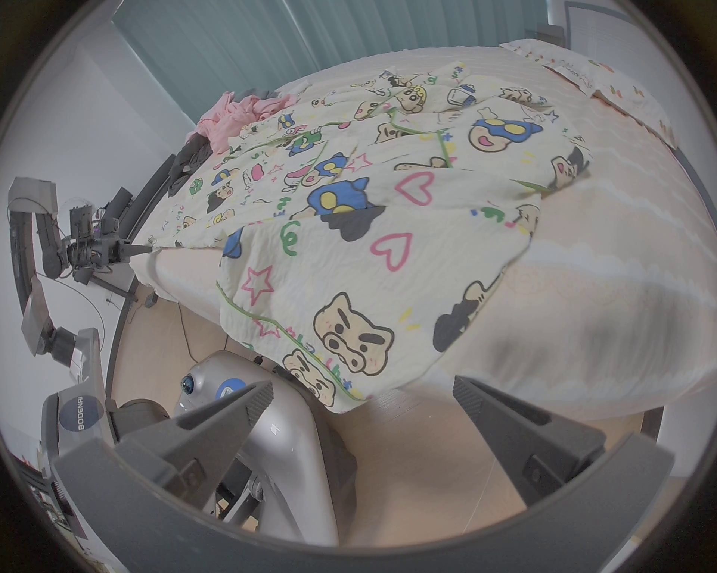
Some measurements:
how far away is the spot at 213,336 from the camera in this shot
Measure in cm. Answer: ~70.6 centimetres
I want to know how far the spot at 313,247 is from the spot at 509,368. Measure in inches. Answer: ~5.0 inches
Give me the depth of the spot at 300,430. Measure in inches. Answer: ~10.4 inches
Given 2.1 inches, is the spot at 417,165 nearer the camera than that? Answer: no
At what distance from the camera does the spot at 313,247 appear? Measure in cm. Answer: ~11.7 centimetres
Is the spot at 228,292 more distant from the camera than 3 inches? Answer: yes
